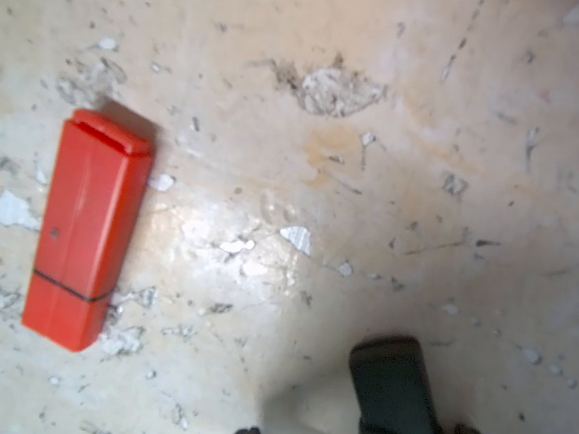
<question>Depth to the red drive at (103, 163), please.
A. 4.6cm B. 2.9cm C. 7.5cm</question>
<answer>C</answer>
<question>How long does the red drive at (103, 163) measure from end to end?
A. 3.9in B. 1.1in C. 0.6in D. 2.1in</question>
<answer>D</answer>
